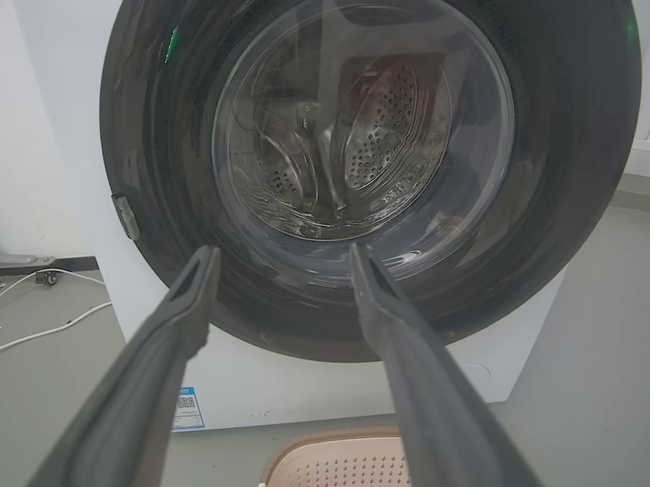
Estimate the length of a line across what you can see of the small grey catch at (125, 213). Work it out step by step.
Actual size ≈ 4.7 cm
Endpoints: (119, 197), (136, 241)
Size in pixels = √((136 - 119)² + (241 - 197)²) = 47 px
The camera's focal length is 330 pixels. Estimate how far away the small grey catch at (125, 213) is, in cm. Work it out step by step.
Distance from the camera = focal length · actual size / size in pixels = 330 · 4.7 / 47 = 33.0 cm
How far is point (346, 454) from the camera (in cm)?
43.7
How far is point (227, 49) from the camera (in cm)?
28.7
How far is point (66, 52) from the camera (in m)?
0.291
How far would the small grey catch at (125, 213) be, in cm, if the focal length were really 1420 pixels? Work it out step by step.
Distance from the camera = focal length · actual size / size in pixels = 1420 · 4.7 / 47 = 142.0 cm
